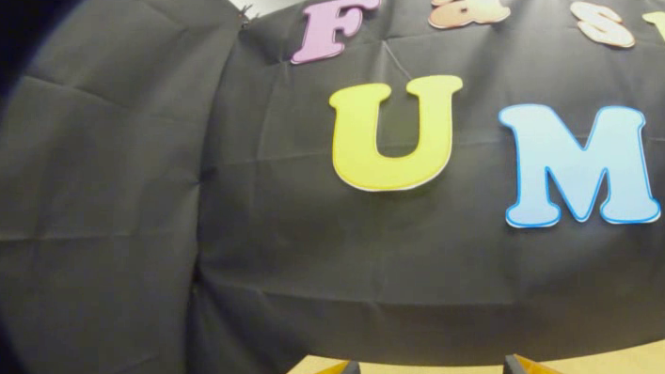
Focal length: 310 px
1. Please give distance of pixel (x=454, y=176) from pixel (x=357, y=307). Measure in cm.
About 44.1 centimeters.
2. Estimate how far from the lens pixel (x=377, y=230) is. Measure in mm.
About 715 millimeters.
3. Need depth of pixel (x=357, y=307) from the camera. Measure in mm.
About 698 millimeters.
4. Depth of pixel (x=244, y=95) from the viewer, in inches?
About 42.5 inches.
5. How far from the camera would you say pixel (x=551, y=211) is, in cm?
About 53.6 centimeters.
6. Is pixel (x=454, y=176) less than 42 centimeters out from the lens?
No.
